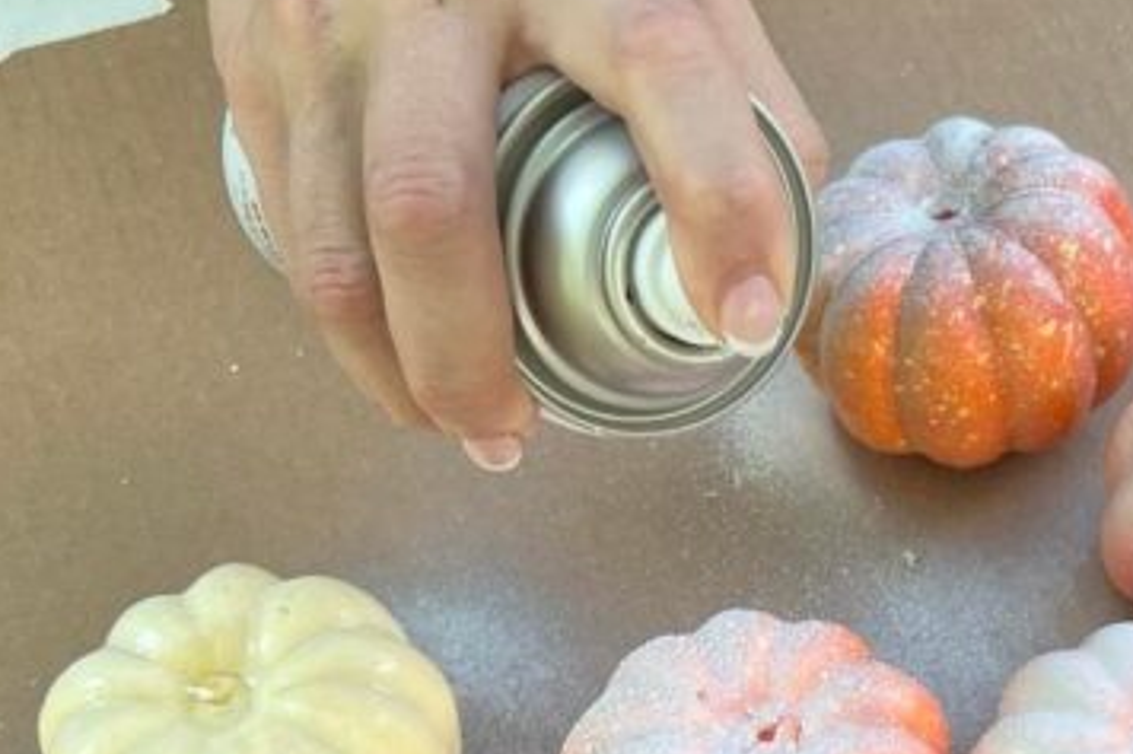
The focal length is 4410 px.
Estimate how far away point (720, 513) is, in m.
0.896
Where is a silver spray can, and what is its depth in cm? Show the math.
Pixel: (593, 265)
Opposite edges: (227, 116), (774, 364)
Size in pixels = √((774 − 227)² + (364 − 116)²) = 601 px
Physical size ≈ 9.8 cm
Distance from the camera = focal length × physical size ÷ size in pixels = 4410 × 9.8 ÷ 601 = 71.9 cm
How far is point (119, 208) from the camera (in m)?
0.931
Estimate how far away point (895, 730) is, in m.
0.808
